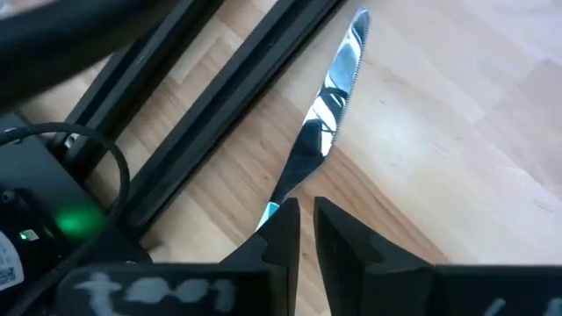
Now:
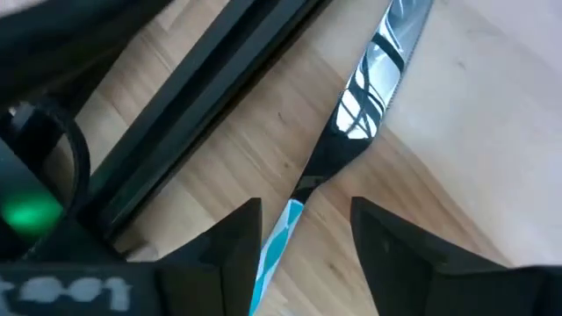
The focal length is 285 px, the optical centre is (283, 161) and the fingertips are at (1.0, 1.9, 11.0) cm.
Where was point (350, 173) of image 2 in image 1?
[312, 181]
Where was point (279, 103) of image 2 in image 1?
[260, 132]
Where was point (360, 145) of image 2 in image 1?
[318, 159]
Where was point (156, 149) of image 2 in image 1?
[171, 169]
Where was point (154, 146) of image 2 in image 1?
[171, 166]
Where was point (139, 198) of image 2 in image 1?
[156, 208]
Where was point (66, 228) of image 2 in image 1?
[110, 231]
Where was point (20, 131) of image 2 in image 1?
[74, 157]
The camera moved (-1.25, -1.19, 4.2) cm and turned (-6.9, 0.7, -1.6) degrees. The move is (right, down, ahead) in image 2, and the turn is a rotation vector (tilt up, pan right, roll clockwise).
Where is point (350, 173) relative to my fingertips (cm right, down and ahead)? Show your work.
Same point in image 1: (312, 181)
Lens distortion: small
With the camera's turn undone = (312, 181) rotated by (6.9, -0.7, 1.6) degrees = (308, 147)
Disparity in x = 308 - 350 = -42 px
Pixels from centre = 308 - 283 = 25 px
Depth = (focal length × move right - pixels from centre × move ahead) / disparity = (285 × (-1.25) - 25 × 4.2) / (-42) = (-356.25 - 105) / (-42) = -461.25 / (-42) = 11.0 cm
Right of the camera = (x - centre x) × depth / focal length = (350 - 283) × 11.0 / 285 = 2.6 cm
Down from the camera = (y - centre y) × depth / focal length = (173 - 161) × 11.0 / 285 = 0.5 cm
From the fingertips = (right, down, depth) - fingertips = (2.6, 0.5, 11.0) - (1.0, 1.9, 11.0) = (1.6, -1.4, 0.0) cm
Between the fingers? maybe
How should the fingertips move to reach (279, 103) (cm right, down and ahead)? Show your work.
Same point in image 1: (260, 132)
Lens distortion: small
With the camera's turn undone = (260, 132) rotated by (6.9, -0.7, 1.6) degrees = (257, 96)
Disparity in x = 257 - 279 = -22 px
Pixels from centre = 257 - 283 = -26 px
Depth = (focal length × move right - pixels from centre × move ahead) / disparity = (285 × (-1.25) - (-26) × 4.2) / (-22) = (-356.25 - (-109.2)) / (-22) = -247.05 / (-22) = 11.2 cm
Right of the camera = (x - centre x) × depth / focal length = (279 - 283) × 11.2 / 285 = -0.2 cm
Down from the camera = (y - centre y) × depth / focal length = (103 - 161) × 11.2 / 285 = -2.3 cm
From the fingertips = (right, down, depth) - fingertips = (-0.2, -2.3, 11.2) - (1.0, 1.9, 11.0) = (-1.2, -4.2, 0.2) cm
Between the fingers? no
